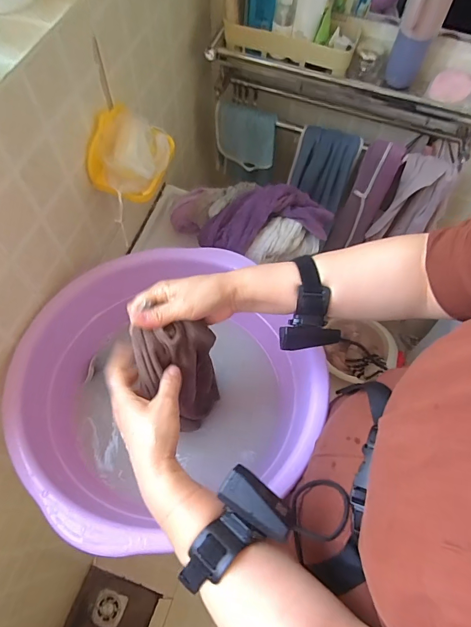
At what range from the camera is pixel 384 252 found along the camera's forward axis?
1.354 feet

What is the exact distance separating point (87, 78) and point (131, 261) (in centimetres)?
24.3

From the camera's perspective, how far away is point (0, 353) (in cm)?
50.1

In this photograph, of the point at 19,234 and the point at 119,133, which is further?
the point at 119,133

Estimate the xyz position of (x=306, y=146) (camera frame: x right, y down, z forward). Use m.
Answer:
(0.160, -0.365, 0.886)

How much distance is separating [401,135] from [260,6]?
15.44 inches

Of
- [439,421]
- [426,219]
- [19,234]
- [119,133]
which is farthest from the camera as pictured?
[426,219]

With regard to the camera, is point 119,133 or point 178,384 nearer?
point 178,384

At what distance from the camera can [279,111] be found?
0.92m

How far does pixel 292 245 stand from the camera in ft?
2.49

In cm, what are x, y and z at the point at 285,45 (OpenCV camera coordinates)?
(9.3, -49.2, 75.5)

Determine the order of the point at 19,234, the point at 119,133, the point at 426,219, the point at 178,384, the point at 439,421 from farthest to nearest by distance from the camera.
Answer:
the point at 426,219 → the point at 119,133 → the point at 19,234 → the point at 178,384 → the point at 439,421

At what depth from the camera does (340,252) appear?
443 millimetres

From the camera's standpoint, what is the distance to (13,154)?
17.52 inches

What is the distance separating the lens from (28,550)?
2.305ft

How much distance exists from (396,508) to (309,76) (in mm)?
788

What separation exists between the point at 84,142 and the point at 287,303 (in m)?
0.38

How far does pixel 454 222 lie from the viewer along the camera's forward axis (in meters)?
1.07

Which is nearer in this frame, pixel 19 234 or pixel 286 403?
pixel 19 234

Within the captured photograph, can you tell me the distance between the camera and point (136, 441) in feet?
1.20

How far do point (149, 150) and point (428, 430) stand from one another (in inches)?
21.37

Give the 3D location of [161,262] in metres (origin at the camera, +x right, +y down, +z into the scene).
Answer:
(-0.116, -0.075, 0.612)

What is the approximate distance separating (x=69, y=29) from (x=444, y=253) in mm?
500
